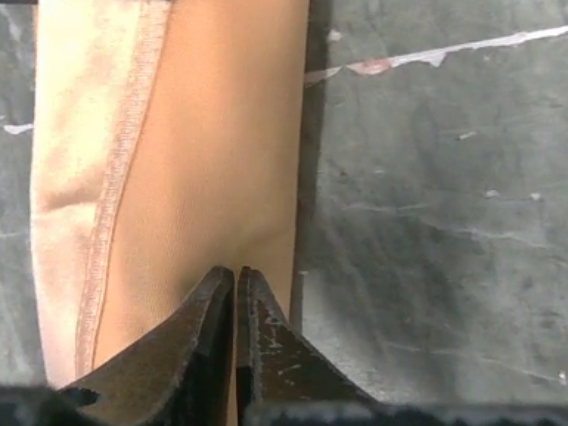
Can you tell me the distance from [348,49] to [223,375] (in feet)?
0.27

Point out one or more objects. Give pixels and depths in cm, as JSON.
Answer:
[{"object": "strip", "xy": [213, 112], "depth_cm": 14.8}]

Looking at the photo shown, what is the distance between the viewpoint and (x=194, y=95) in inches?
5.78

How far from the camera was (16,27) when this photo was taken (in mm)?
205

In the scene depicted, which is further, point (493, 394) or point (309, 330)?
point (309, 330)

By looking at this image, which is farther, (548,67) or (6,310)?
(6,310)

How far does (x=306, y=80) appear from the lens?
0.16m

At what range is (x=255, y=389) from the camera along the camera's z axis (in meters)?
0.08

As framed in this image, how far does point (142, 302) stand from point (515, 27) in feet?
0.35

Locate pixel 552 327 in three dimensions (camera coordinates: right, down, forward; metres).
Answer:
(0.057, 0.024, 0.136)

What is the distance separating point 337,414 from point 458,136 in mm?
117

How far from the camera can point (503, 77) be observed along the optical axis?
0.14 metres

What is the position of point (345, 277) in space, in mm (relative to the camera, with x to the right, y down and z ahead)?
(15, 16, 158)

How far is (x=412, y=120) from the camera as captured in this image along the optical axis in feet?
0.48

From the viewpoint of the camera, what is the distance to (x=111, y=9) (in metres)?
0.15

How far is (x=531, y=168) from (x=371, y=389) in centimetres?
6.5

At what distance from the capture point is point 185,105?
5.80 inches

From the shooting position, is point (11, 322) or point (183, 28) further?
point (11, 322)
